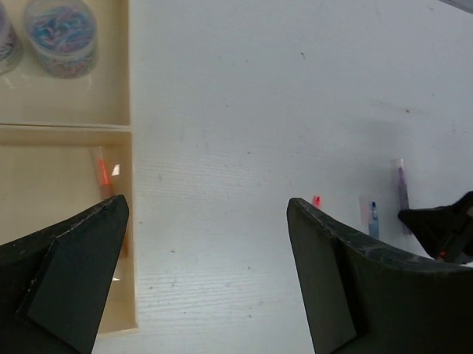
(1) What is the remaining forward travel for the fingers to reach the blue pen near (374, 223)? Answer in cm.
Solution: 13.6
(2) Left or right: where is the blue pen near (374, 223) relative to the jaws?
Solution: right
